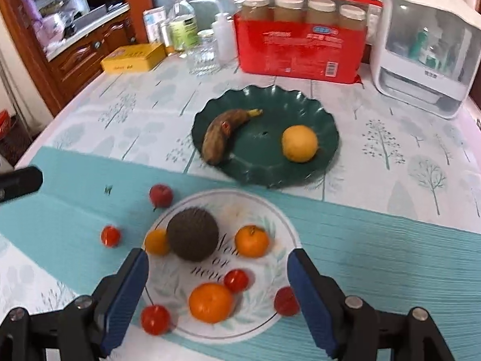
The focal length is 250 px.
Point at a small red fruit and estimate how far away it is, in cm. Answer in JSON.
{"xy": [236, 280], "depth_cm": 25.5}
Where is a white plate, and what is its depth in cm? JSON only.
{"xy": [269, 313], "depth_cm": 24.7}
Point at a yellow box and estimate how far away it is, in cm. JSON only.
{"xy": [133, 58], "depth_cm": 60.3}
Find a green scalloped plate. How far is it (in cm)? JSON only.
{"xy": [322, 118], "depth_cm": 39.6}
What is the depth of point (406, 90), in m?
0.422
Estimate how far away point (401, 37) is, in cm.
34.8
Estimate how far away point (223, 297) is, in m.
0.234
